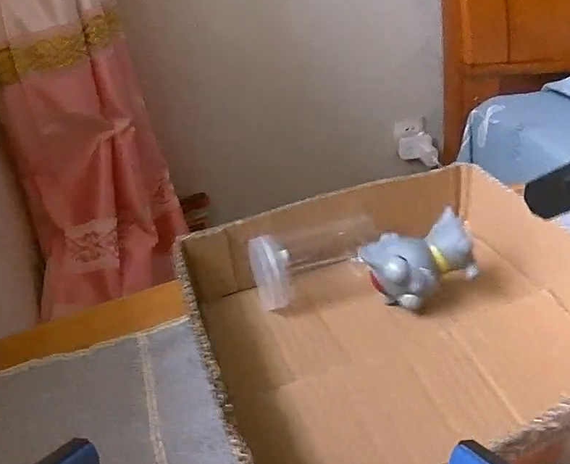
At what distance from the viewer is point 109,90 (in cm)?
76.9

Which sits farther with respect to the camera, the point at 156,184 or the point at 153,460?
the point at 156,184

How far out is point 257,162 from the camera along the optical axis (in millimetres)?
1244

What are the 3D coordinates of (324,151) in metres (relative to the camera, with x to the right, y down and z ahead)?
(0.093, -0.194, 1.282)

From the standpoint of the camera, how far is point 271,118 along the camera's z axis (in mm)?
1206

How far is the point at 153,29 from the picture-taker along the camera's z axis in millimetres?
1034

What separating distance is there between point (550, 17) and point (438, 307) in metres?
1.01

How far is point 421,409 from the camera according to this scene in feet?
0.96

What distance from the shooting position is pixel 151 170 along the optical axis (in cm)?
93.9

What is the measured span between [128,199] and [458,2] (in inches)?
30.15

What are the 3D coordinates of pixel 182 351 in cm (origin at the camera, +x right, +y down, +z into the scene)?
(-7.5, 8.6, 37.9)

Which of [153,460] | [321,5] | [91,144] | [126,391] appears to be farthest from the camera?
[321,5]

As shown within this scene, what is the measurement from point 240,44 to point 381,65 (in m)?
0.34

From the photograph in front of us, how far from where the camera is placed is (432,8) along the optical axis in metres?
1.18

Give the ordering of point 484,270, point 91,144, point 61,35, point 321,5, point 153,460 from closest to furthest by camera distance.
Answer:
point 153,460, point 484,270, point 61,35, point 91,144, point 321,5

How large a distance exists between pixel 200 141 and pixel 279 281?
86.3 cm

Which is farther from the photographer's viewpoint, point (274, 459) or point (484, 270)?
point (484, 270)

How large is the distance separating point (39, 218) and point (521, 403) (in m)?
0.80

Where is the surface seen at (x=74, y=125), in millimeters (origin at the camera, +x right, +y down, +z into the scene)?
(-314, -169, 767)

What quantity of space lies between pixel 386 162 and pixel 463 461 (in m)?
1.27

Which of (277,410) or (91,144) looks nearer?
(277,410)

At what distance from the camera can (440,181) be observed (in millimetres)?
433

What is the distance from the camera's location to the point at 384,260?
1.145 ft
